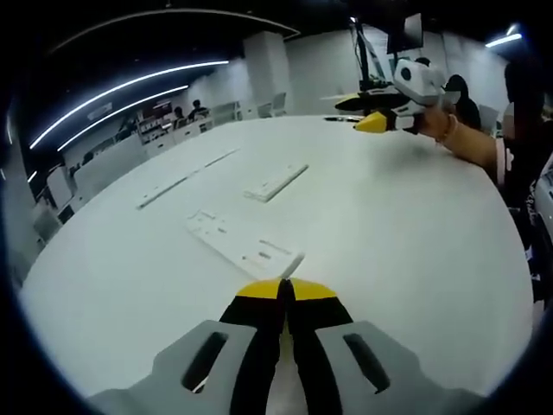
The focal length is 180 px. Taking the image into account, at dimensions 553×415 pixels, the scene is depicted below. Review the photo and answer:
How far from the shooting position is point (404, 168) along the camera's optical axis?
0.243 meters

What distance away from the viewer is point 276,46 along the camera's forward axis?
3.443m

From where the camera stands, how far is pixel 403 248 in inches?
5.03

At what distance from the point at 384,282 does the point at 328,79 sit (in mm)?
4638

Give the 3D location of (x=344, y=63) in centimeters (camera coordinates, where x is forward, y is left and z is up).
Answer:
(314.3, -139.2, 322.7)

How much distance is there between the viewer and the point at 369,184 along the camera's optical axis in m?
0.220

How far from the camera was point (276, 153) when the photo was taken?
38.0cm

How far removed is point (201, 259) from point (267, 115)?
12.656ft

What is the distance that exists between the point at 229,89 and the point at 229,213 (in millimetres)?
5519

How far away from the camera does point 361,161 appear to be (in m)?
0.285

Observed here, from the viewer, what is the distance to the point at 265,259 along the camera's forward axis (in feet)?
0.480

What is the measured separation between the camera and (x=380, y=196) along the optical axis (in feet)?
0.638

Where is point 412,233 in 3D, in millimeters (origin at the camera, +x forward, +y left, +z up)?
(138, -120, -29)

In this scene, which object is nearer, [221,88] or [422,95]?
[422,95]

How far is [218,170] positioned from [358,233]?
11.79 inches

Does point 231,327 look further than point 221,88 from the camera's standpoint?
No

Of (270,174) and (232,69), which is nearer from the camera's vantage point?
(270,174)

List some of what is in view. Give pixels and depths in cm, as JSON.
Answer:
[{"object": "shorter white strip", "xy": [276, 182], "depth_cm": 25.2}, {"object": "flat white plate", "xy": [245, 245], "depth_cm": 16.5}, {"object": "white tabletop", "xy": [416, 241], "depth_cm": 13.0}]
